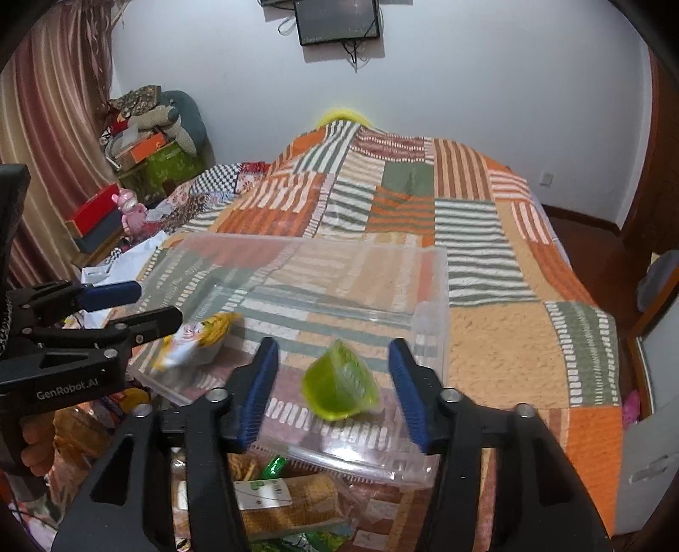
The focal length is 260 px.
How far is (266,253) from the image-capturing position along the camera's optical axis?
236mm

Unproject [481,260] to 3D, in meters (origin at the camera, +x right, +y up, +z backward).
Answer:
(0.203, 0.029, -0.316)

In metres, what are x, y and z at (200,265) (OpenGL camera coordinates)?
(-0.150, 0.019, -0.275)

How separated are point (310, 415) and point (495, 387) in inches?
5.53

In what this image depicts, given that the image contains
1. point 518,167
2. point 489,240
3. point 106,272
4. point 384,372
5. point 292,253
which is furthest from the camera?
point 518,167

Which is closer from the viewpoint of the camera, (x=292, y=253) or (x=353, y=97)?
(x=292, y=253)

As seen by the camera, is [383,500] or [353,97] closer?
[383,500]

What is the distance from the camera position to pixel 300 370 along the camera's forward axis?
203mm

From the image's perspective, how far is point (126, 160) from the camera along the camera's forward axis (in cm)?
103.1

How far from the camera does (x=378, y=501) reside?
0.406ft

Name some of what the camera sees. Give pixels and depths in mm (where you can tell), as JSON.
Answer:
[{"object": "pink toy", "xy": [127, 208], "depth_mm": 777}, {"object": "green jelly cup", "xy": [340, 382]}, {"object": "clear plastic bin", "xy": [429, 305]}]

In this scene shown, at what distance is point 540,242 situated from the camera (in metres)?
0.330

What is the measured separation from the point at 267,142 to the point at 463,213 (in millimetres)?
1393

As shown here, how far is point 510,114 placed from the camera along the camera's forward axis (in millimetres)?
946

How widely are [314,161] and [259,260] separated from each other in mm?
350

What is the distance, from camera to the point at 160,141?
3.804 ft

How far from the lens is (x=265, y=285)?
27.8 cm

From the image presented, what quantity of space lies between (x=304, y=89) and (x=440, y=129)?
765 mm
